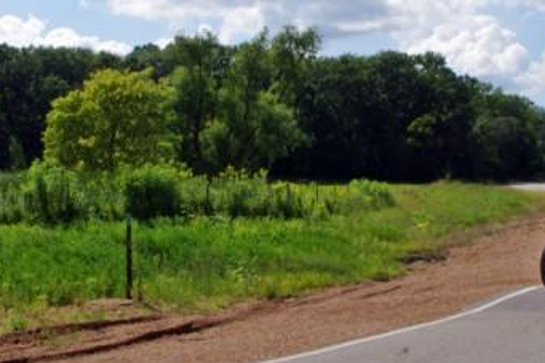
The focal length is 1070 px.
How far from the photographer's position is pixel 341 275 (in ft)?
68.5

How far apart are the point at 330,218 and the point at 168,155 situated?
151ft

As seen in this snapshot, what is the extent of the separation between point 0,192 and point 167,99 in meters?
51.0

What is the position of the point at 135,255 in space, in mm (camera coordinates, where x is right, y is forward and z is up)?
(-2649, 20447, -1415)

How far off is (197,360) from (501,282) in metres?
7.84

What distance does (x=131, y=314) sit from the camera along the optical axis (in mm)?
16206

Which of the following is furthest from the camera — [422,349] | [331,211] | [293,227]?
[331,211]

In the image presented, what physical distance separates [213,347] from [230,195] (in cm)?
1675

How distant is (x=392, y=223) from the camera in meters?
30.4

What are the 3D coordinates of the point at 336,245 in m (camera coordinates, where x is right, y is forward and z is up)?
(1.44, 24.36, -1.45)

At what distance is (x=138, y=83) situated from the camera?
70413mm

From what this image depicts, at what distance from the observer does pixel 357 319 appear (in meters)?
15.2

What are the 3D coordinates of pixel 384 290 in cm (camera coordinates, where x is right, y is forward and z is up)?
(196, 1890, -191)

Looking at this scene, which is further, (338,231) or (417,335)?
(338,231)

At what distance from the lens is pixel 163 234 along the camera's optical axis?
2218 centimetres

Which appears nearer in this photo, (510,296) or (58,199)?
(510,296)

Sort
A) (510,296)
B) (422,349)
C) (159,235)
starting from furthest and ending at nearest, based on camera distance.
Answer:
(159,235) → (510,296) → (422,349)

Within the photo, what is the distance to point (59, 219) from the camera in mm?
24885

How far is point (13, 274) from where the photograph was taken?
59.0 ft

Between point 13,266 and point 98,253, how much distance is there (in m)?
2.12

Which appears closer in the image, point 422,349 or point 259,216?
point 422,349

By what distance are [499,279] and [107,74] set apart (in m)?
54.0

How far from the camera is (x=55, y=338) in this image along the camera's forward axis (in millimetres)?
14371
